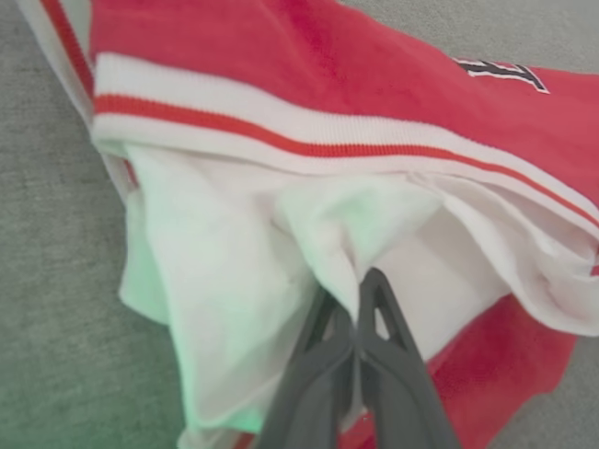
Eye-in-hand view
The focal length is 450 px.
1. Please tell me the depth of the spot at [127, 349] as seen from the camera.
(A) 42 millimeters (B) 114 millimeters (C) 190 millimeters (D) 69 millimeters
(B) 114 millimeters
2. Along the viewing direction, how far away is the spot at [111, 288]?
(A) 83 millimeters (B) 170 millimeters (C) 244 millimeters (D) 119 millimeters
(D) 119 millimeters
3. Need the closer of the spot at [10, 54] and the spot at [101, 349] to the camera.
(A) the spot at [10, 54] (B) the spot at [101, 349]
(B) the spot at [101, 349]
